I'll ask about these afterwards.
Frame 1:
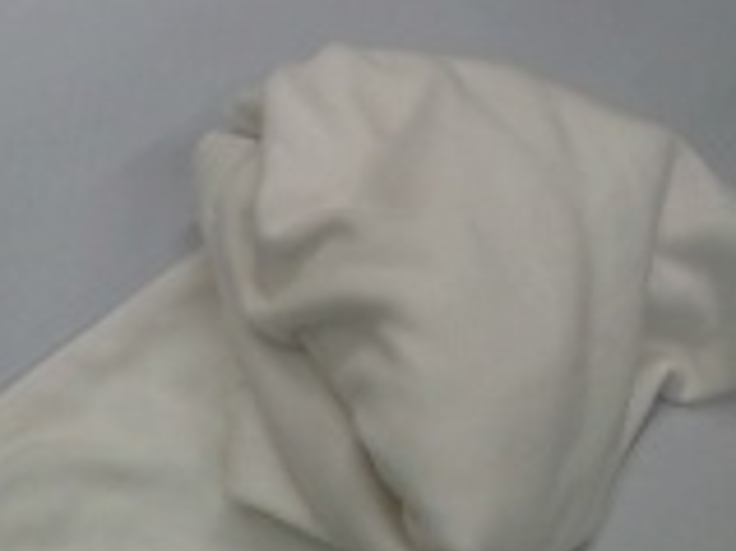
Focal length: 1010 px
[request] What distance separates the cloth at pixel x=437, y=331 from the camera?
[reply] The camera is 21.2 centimetres from the cloth at pixel x=437, y=331.
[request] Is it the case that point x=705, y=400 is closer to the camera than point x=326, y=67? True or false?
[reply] false
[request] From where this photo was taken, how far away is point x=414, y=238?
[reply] Depth: 22.1 centimetres.
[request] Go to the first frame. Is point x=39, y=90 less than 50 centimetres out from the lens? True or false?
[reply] true
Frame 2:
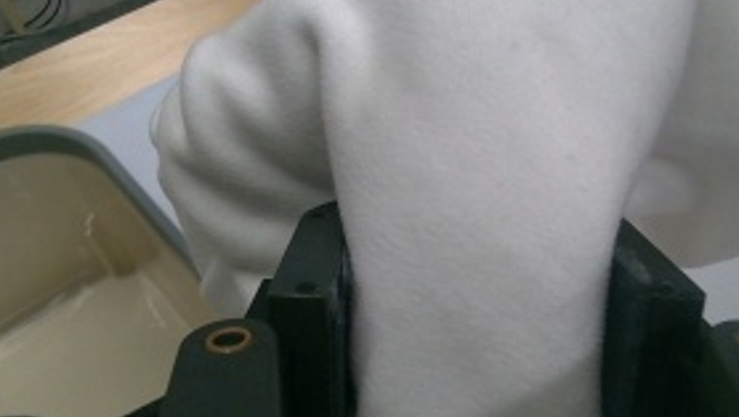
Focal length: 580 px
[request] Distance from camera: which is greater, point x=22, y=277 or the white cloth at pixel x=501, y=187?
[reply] Point x=22, y=277 is further away.
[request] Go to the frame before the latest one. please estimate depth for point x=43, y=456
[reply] Maybe 25.4 centimetres.
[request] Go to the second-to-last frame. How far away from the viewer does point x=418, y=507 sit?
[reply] I'd say 20.6 centimetres.
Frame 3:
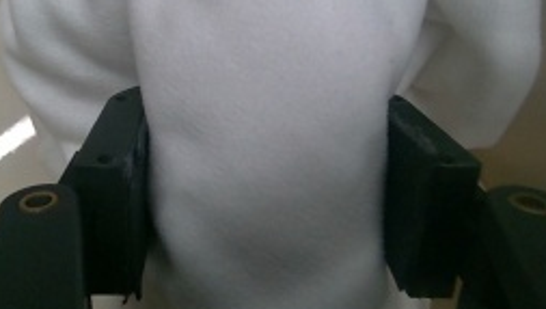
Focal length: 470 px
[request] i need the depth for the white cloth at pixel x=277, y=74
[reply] Roughly 8.1 centimetres from the viewpoint.
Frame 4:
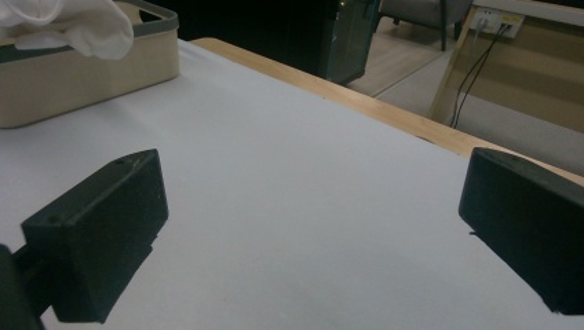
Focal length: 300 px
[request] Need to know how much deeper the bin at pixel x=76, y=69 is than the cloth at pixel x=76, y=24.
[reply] 5.5 centimetres more distance.
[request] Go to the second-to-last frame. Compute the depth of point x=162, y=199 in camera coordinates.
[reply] About 8.6 centimetres from the camera.
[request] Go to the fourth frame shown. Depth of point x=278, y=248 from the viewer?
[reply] Roughly 24.6 centimetres.
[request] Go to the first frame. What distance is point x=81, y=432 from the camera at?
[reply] Around 25.8 centimetres.
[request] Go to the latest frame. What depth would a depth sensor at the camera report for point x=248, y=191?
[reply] Around 29.5 centimetres.
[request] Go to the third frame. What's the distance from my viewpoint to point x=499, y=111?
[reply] Its depth is about 11.9 centimetres.
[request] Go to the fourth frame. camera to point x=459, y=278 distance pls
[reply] The depth is 23.3 centimetres.
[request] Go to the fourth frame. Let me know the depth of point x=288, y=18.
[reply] Roughly 146.2 centimetres.
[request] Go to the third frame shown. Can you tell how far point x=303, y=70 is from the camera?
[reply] The depth is 8.2 centimetres.
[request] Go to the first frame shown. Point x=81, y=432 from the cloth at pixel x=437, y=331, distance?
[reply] 10.4 centimetres or so.
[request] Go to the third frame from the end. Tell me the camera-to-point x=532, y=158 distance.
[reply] It's roughly 8.1 centimetres from the lens.
